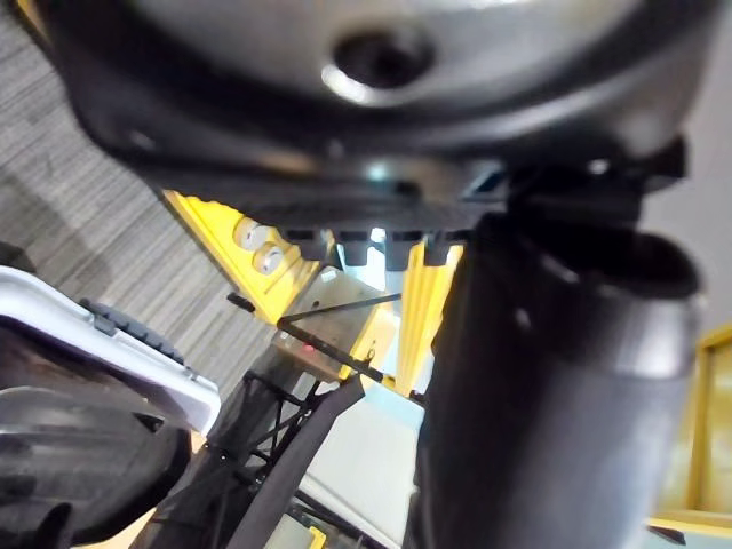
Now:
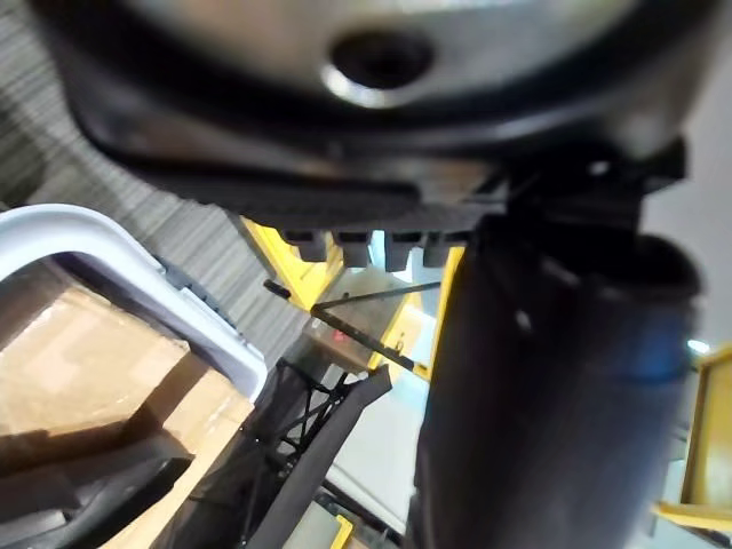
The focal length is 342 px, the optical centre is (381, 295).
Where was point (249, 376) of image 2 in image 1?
[201, 409]
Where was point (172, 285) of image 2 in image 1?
[102, 332]
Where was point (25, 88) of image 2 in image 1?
out of view
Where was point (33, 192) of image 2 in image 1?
out of view
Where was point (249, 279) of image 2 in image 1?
[211, 294]
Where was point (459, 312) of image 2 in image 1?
on the gripper
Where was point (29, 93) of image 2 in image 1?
out of view
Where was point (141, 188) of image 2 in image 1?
[86, 206]
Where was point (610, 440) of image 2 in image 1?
moved
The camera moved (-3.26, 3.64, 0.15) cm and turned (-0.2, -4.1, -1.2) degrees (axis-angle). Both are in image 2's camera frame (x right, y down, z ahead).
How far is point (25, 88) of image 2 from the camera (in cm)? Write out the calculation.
Same point in image 1: out of view, so can't triangulate
Estimated depth ≈ 53.2 cm
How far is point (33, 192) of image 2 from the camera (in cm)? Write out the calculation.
Same point in image 1: out of view, so can't triangulate
Estimated depth ≈ 60.9 cm
